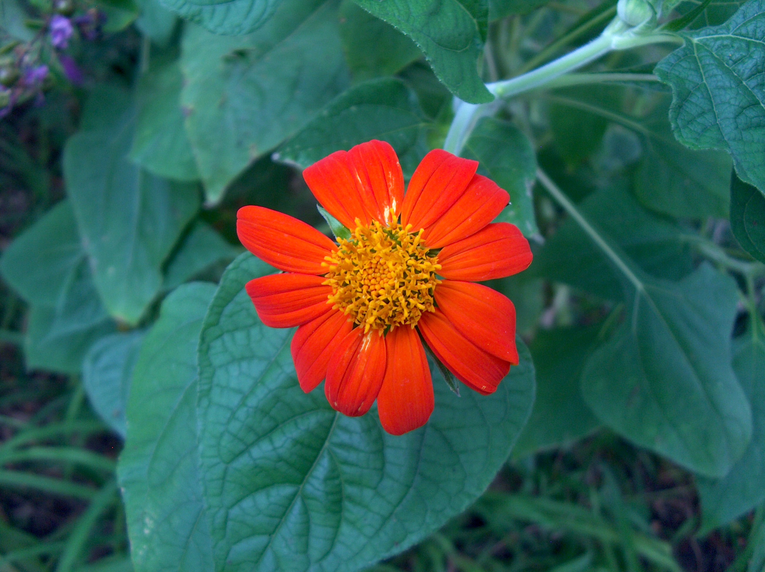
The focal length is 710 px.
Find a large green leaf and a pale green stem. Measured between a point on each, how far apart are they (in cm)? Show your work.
Large green leaf: pixel (666, 355), depth ≈ 22.8 cm
Pale green stem: pixel (545, 78), depth ≈ 18.7 cm
Offset in the image plane ≈ 9.2 cm
Depth offset = 22.8 - 18.7 = 4.1 cm
Distance = √(offset in the image plane² + depth offset²) = √(9.2² + 4.1²) = 10.1 cm
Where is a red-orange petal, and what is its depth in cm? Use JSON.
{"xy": [404, 384], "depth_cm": 15.3}
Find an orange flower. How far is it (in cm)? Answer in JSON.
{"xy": [390, 281], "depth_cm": 15.6}
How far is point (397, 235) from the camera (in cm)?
16.1
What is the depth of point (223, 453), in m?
0.166
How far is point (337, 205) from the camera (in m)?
0.164
